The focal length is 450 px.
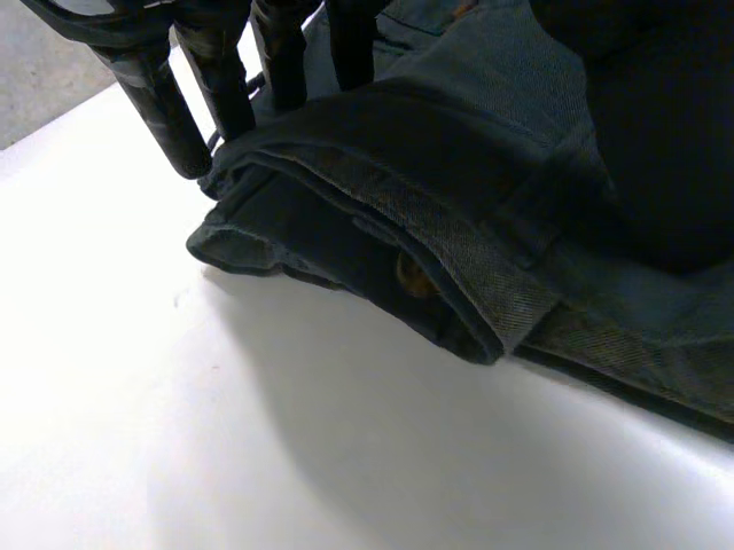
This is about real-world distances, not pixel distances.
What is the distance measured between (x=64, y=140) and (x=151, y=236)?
0.24 metres

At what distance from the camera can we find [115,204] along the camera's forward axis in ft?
1.37

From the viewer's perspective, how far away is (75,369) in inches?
12.39

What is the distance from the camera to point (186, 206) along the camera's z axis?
39.5 cm

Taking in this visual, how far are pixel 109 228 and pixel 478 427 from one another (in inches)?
13.90

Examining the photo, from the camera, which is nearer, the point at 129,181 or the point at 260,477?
the point at 260,477

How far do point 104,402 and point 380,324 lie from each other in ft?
0.62

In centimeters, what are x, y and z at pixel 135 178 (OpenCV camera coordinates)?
(-22.7, -9.9, 43.7)

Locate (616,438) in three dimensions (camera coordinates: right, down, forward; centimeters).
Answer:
(12.4, 8.0, 22.3)

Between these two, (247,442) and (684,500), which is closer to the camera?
(684,500)

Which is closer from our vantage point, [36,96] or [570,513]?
[570,513]

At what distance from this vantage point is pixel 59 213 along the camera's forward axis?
423mm

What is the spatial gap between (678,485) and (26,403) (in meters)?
0.39

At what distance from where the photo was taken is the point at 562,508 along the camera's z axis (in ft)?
0.69

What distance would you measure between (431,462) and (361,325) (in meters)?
0.09

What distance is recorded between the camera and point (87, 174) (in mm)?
458

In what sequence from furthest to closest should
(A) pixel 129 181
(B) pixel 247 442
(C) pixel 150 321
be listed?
1. (A) pixel 129 181
2. (C) pixel 150 321
3. (B) pixel 247 442

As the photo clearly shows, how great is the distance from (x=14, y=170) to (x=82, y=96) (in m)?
0.14

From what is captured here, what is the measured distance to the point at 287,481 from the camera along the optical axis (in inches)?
9.53

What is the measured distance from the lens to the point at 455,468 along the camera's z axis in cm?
22.8

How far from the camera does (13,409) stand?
0.31 metres

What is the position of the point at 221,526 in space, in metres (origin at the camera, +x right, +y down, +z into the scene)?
(-0.077, 0.131, 0.236)

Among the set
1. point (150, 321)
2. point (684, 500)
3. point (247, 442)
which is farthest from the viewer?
point (150, 321)
